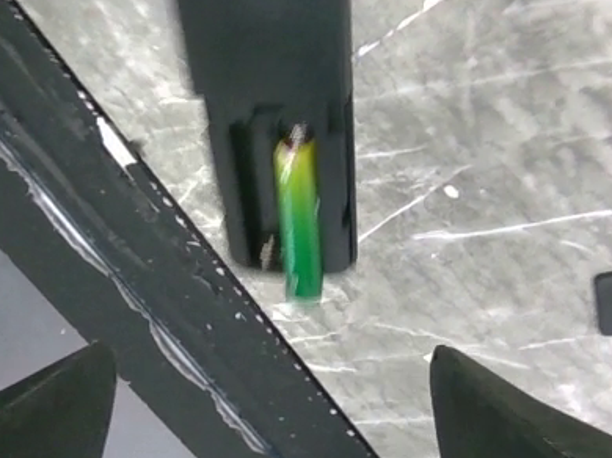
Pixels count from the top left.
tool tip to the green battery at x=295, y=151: 5 centimeters
